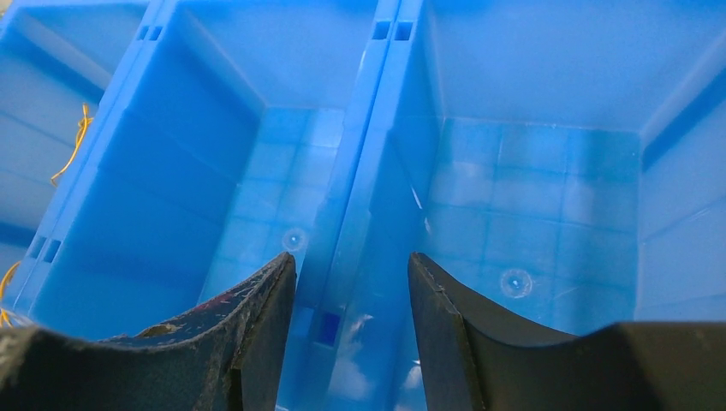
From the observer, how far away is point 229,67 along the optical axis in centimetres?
26.7

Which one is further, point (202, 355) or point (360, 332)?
point (360, 332)

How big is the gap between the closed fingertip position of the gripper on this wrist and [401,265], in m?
0.061

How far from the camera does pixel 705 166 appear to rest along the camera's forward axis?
0.536 ft

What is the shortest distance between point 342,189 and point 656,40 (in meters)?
0.162

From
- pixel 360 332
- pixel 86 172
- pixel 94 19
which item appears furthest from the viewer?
pixel 94 19

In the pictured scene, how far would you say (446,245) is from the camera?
0.242m

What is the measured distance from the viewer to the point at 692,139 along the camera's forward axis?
0.178 metres

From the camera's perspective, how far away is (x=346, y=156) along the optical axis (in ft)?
0.512

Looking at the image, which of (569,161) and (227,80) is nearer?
(569,161)

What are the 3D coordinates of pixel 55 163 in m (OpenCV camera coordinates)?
(-0.260, -0.037, 0.309)

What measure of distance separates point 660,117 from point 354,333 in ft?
0.698

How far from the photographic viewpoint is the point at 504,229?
0.773ft

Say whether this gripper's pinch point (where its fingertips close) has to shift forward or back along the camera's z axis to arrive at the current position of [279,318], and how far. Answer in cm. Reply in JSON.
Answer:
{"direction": "back", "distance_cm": 3.3}

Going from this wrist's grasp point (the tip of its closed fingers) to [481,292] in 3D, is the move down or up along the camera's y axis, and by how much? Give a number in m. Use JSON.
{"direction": "down", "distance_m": 0.031}

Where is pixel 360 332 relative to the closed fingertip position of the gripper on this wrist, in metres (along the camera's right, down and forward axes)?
(0.003, 0.031, 0.004)

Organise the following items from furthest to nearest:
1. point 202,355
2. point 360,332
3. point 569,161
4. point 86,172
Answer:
point 569,161 > point 86,172 > point 360,332 > point 202,355

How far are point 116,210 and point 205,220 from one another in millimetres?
68

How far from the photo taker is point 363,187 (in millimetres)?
150

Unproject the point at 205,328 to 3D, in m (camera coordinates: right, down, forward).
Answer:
(-0.031, 0.024, 0.074)

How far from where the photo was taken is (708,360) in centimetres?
3.1

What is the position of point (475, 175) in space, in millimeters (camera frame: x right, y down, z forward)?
(76, -22, 252)

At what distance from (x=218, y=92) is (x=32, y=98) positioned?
15.7 cm

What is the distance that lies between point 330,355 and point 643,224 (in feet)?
0.646

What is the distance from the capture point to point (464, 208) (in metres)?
0.246

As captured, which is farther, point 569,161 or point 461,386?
point 569,161
